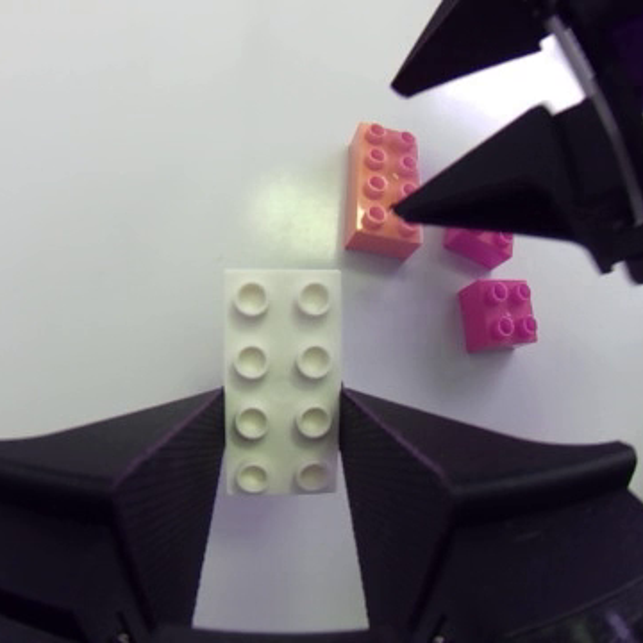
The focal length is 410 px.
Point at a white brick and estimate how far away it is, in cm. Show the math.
Location: (284, 379)
Endpoints: (224, 382), (340, 382)
Size in pixels = 340 − 224 = 116 px
Physical size ≈ 3.2 cm
Distance from the camera = focal length × physical size ÷ size in pixels = 410 × 3.2 ÷ 116 = 11.3 cm
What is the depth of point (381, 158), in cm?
18.0
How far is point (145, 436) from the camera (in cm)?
6.2
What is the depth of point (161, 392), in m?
0.156
